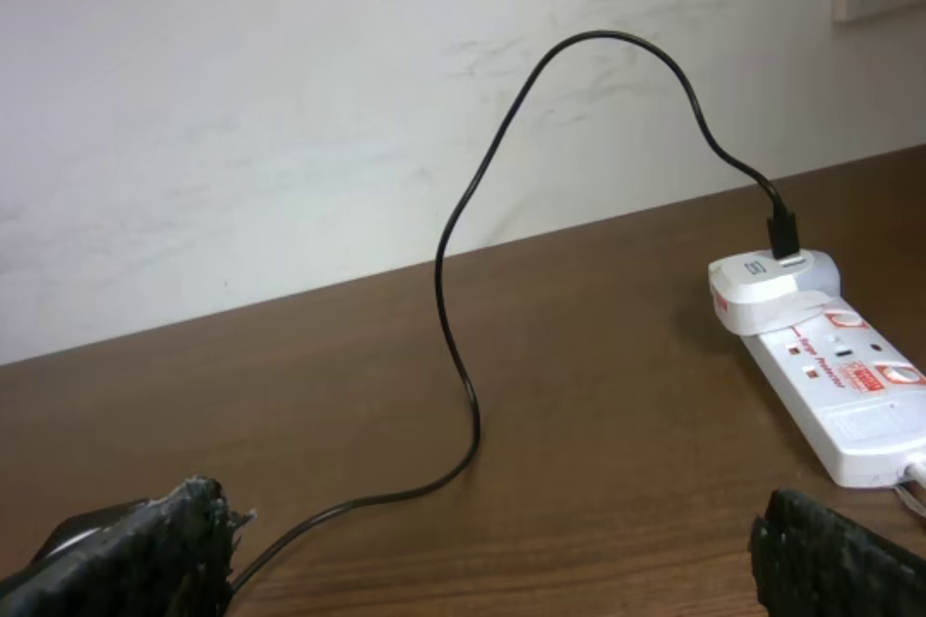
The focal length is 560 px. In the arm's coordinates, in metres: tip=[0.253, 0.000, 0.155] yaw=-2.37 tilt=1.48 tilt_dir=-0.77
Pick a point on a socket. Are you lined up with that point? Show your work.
Socket: pixel (839, 372)
Spot straight below the gripper: below the picture
Gap right in the picture ≈ 0.148 m
Gap up in the picture ≈ 0.174 m
Picture right, in the arm's axes = (cos(yaw), sin(yaw)) = (cos(-2.37), sin(-2.37)) = (-0.717, -0.697)
Picture up, in the arm's axes = (-sin(yaw), cos(yaw)) = (0.697, -0.717)
Move = gap right · picture right + gap up · picture up = 0.148 · (-0.717, -0.697) + 0.174 · (0.697, -0.717) = (0.015, -0.228) m
New position = tip + move = (0.253, 0.000) + (0.015, -0.228) = (0.268, -0.228) m
Distance to move = √(0.015² + (-0.228)²) = 0.228 m
Lined up (within 0.02 m)? 0.228 ≥ 0.02, so no
